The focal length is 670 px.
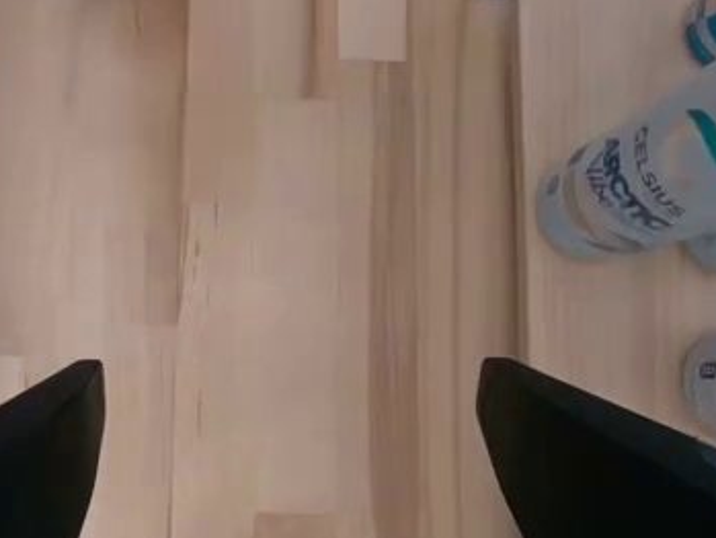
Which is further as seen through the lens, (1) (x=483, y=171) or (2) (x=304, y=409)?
(1) (x=483, y=171)

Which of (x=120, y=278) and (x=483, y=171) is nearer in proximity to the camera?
(x=120, y=278)

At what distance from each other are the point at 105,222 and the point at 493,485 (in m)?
0.271

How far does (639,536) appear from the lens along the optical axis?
7.7 centimetres

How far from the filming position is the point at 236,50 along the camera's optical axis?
40.2cm

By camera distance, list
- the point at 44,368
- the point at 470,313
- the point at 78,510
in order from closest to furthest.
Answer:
the point at 78,510
the point at 44,368
the point at 470,313

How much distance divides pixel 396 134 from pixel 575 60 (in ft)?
0.335

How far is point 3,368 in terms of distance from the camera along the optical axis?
355 millimetres

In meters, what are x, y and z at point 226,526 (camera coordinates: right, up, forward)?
(-0.074, -0.146, 0.367)

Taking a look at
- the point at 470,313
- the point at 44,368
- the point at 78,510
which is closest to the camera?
the point at 78,510

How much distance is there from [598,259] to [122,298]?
25.9cm

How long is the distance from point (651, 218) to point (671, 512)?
238mm

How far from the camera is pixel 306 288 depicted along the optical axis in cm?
39.1

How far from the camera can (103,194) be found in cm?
37.7

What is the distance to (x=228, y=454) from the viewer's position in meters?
0.371

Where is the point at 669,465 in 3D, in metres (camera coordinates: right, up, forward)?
(0.031, -0.020, 0.074)

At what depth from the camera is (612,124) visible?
0.383m

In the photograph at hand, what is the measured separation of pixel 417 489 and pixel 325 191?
18.0 centimetres

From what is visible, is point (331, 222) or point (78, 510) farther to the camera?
point (331, 222)

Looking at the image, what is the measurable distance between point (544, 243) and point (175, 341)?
0.687 feet

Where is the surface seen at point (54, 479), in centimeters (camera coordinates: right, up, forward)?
(-3.7, -2.6, 7.7)

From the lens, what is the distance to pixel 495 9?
1.415 ft

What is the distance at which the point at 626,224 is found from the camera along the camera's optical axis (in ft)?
0.997
